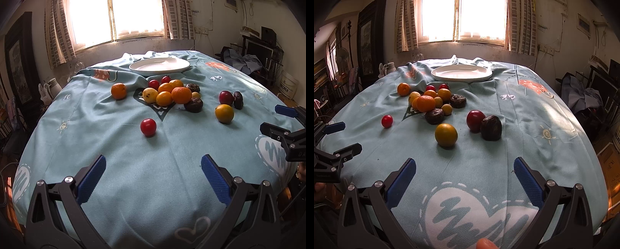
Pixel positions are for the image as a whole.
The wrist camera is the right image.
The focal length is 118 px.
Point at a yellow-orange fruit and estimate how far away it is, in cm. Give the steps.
Pixel: (446, 135)
Edges: (434, 135), (458, 135)
Size in pixels = 458 - 434 = 24 px
Real size: about 3.9 cm
Depth = focal length * real size / size in pixels = 118 * 3.9 / 24 = 19.2 cm
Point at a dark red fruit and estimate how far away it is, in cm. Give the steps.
Pixel: (475, 120)
Edges: (470, 130), (479, 110)
Size in pixels = sqrt((479 - 470)^2 + (130 - 110)^2) = 22 px
Real size: about 4.2 cm
Depth = focal length * real size / size in pixels = 118 * 4.2 / 22 = 22.5 cm
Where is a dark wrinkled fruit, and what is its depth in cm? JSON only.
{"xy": [491, 127], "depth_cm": 19.8}
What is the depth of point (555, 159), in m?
0.162
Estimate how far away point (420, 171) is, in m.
0.154
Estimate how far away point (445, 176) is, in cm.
14.8
